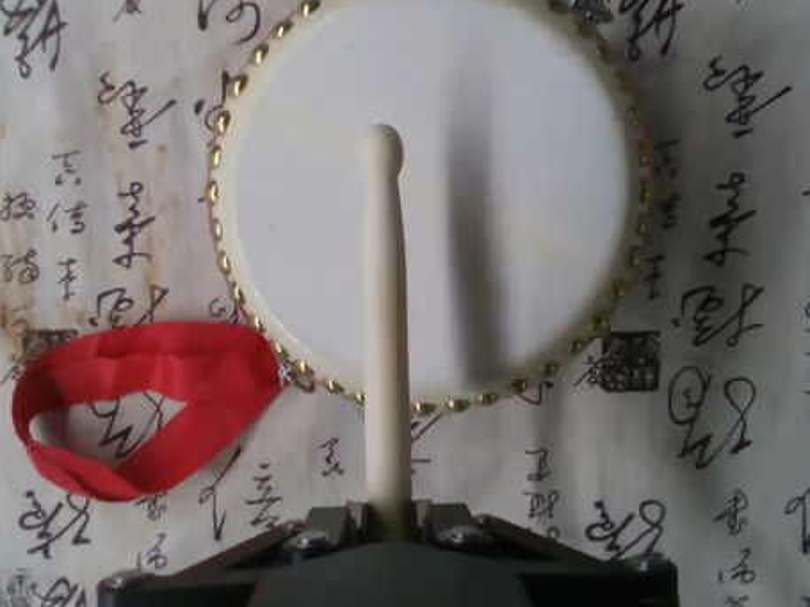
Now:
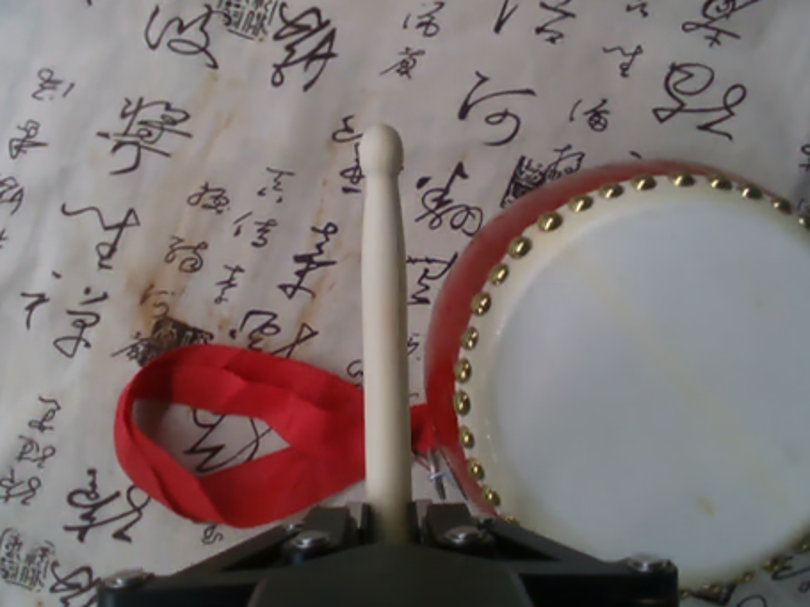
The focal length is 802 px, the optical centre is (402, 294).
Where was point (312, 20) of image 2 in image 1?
[31, 1]
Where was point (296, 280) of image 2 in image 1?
[127, 249]
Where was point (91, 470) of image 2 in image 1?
[29, 492]
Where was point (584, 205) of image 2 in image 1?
[263, 54]
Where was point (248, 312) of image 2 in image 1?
[98, 296]
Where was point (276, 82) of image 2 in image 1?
[25, 73]
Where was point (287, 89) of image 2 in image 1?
[37, 75]
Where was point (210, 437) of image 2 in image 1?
[116, 423]
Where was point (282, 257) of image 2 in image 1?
[104, 233]
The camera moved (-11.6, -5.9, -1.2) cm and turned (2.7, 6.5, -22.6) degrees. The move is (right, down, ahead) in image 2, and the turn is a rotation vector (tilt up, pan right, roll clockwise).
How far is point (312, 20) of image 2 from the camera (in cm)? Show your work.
In image 1: (31, 1)
Lens distortion: small
Without the rotation = (31, 1) rotated by (-2.7, -6.5, 22.6) degrees = (68, -112)
Shift in x = 68 − 312 = -244 px
Pixels from centre = 68 − 402 = -334 px
Depth = (focal length × move right − pixels from centre × move ahead) / shift = (802 × (-11.6) − (-334) × (-1.2)) / (-244) = (-9303.2 − 400.8) / (-244) = -9704 / (-244) = 39.8 cm
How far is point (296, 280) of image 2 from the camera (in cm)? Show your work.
In image 1: (127, 249)
Lens distortion: small
Without the rotation = (127, 249) rotated by (-2.7, -6.5, 22.6) degrees = (58, 160)
Shift in x = 58 − 296 = -238 px
Pixels from centre = 58 − 402 = -344 px
Depth = (focal length × move right − pixels from centre × move ahead) / shift = (802 × (-11.6) − (-344) × (-1.2)) / (-238) = (-9303.2 − 412.8) / (-238) = -9716 / (-238) = 40.8 cm
